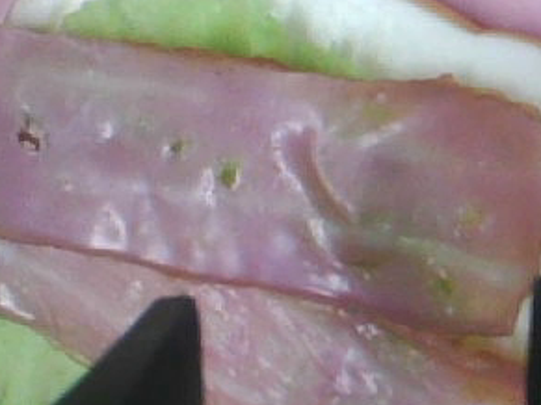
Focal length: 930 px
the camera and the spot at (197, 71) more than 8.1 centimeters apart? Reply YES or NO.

YES

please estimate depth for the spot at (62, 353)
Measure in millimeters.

200

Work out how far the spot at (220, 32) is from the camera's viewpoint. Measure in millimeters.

180

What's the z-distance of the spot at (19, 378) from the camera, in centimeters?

20.6

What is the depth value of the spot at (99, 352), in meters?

0.194

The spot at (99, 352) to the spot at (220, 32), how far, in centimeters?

6.8

